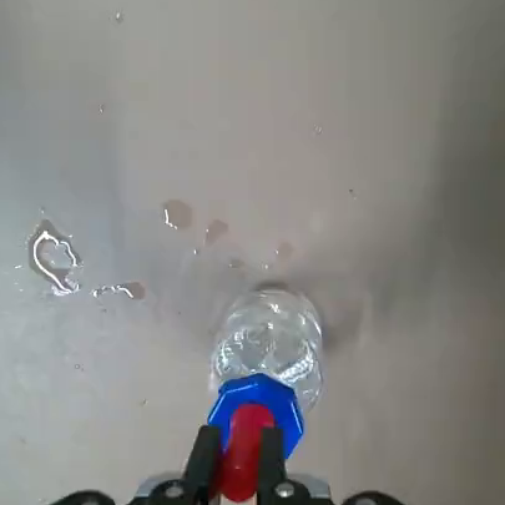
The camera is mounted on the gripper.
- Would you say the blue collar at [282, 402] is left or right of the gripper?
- right
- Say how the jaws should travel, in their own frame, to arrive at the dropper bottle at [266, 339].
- 7 mm right, 21 mm up, 67 mm forward
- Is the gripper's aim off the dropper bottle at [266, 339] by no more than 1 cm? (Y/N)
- N
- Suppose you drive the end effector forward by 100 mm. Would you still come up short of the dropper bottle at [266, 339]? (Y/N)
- N
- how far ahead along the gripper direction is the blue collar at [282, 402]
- about 21 mm
